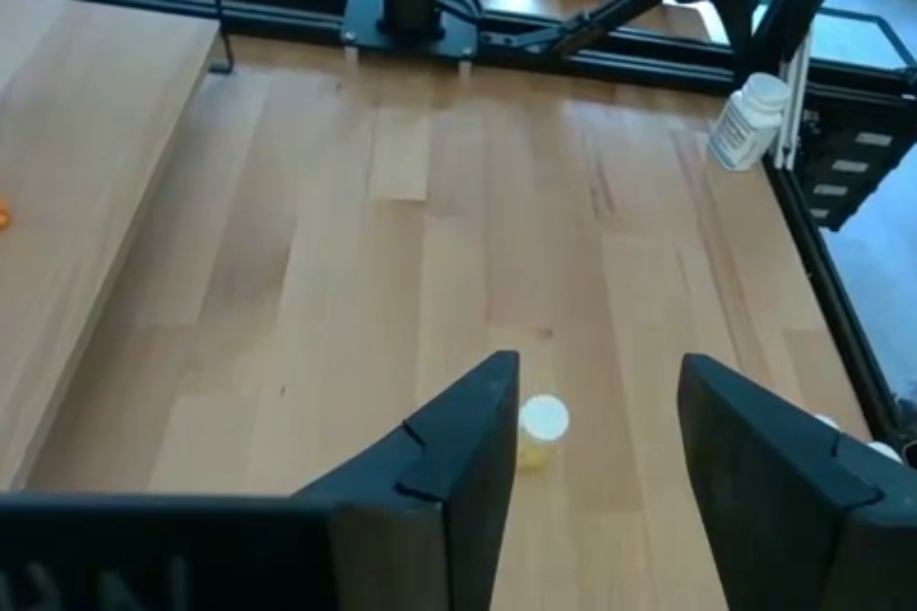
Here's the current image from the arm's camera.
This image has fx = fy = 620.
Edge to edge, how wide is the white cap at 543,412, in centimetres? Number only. 3
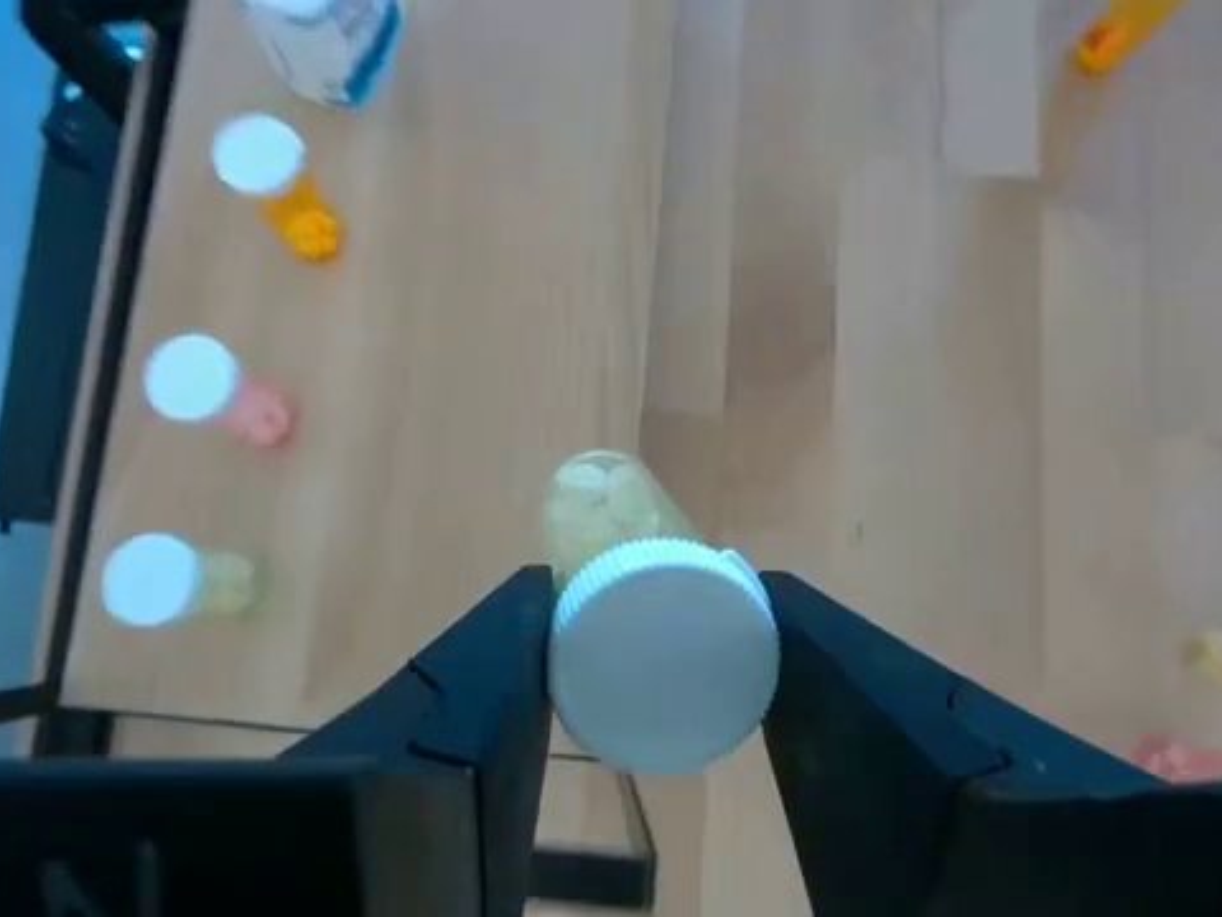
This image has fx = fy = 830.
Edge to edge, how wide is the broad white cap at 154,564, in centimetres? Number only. 3
